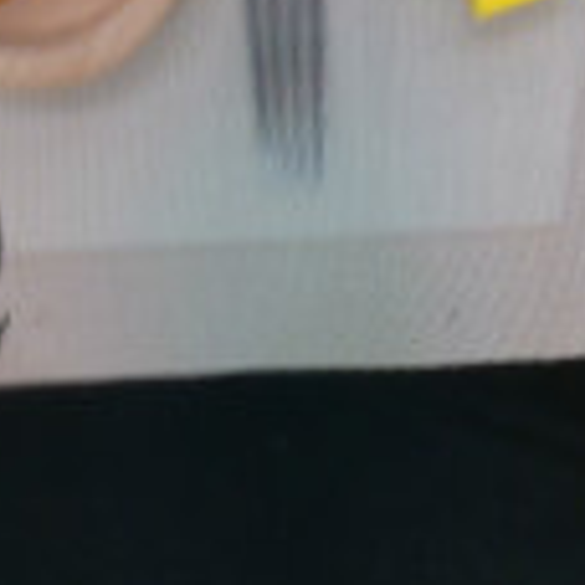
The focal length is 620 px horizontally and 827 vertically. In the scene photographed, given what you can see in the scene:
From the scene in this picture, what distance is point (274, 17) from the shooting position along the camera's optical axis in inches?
8.72

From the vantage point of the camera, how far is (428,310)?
0.872ft

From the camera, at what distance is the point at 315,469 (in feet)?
0.966

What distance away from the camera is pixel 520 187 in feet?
0.811

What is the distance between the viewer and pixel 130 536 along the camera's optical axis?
1.004ft

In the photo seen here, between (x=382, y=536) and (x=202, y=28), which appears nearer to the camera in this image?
(x=202, y=28)

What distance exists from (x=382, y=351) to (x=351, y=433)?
0.036 meters

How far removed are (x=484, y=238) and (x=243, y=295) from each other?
0.328 feet

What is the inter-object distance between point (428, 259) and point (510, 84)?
0.058 m

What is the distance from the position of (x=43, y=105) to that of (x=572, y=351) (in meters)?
0.227

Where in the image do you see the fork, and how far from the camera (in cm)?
[284, 69], 22.8 cm

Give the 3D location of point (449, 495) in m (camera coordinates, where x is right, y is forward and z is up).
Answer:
(0.075, 0.300, -0.073)

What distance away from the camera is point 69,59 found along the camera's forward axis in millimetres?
218

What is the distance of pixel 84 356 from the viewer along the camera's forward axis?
0.884 ft

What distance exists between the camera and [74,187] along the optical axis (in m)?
0.242

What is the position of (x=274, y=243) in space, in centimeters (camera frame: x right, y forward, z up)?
(-0.7, 25.3, 1.5)
